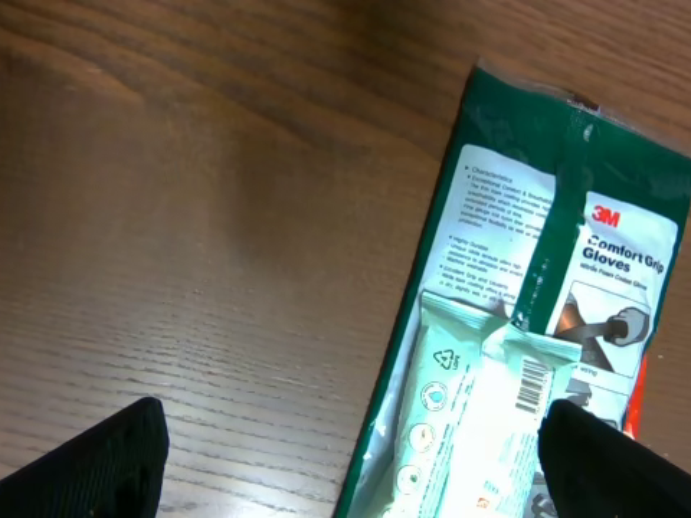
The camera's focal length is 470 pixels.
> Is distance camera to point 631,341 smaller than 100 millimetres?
no
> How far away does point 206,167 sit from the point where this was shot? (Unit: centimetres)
22.0
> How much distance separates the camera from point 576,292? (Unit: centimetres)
23.4
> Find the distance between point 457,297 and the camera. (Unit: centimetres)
23.1
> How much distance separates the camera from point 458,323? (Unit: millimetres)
223
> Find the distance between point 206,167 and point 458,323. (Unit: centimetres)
14.0
